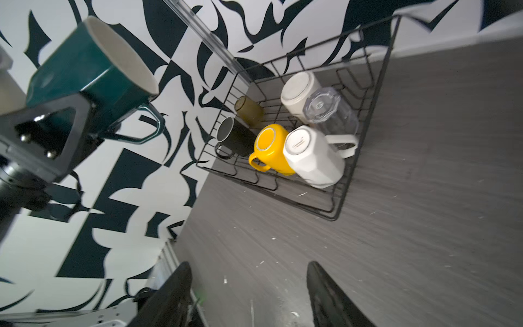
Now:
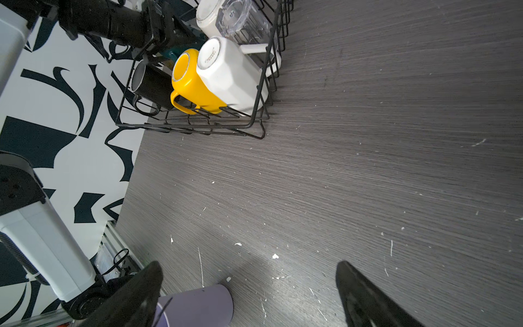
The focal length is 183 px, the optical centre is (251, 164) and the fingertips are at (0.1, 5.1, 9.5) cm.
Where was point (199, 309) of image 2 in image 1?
out of view
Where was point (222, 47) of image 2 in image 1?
[312, 140]
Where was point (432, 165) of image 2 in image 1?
out of view
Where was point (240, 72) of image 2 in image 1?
[324, 160]
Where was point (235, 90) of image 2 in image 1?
[316, 172]
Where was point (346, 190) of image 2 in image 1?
[431, 304]
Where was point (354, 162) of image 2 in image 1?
[442, 274]
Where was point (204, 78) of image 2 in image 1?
[290, 160]
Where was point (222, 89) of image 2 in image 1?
[304, 171]
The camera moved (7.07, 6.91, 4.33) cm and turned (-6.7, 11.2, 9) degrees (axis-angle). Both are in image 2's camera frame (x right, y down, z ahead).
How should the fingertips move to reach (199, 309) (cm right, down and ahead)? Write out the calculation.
In image 1: out of view, so can't triangulate
Estimated depth: about 26.1 cm
Right of the camera: about -7.4 cm
Down from the camera: about 19.2 cm
From the fingertips = (right, down, depth) - fingertips = (-7.4, 19.2, 26.1) - (0.1, 5.1, 9.5) = (-7.5, 14.1, 16.6) cm
If I closed now, would that point be between the fingertips? no
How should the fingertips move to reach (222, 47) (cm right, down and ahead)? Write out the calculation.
In image 1: (312, 140)
Lens distortion: small, but non-square pixels can throw off triangulation
Estimated depth: about 24.6 cm
Right of the camera: about -3.9 cm
Down from the camera: about -14.6 cm
From the fingertips = (right, down, depth) - fingertips = (-3.9, -14.6, 24.6) - (0.1, 5.1, 9.5) = (-4.0, -19.7, 15.1) cm
If I closed now, would that point be between the fingertips? no
